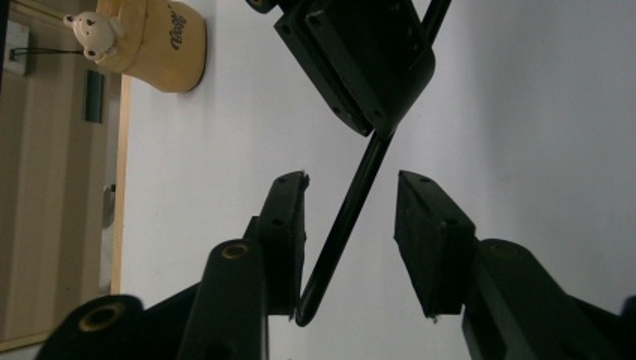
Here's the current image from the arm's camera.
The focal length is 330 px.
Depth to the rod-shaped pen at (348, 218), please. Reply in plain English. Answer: The z-distance from the camera to the rod-shaped pen at (348, 218) is 3.8 in.
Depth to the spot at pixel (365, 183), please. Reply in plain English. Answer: The z-distance from the camera to the spot at pixel (365, 183) is 3.9 in.
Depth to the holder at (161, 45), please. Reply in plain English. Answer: The z-distance from the camera to the holder at (161, 45) is 11.0 in.
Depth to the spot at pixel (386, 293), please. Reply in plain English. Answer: The z-distance from the camera to the spot at pixel (386, 293) is 7.0 in.
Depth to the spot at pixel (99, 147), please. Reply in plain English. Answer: The z-distance from the camera to the spot at pixel (99, 147) is 52.4 in.
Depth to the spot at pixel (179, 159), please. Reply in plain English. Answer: The z-distance from the camera to the spot at pixel (179, 159) is 13.2 in.
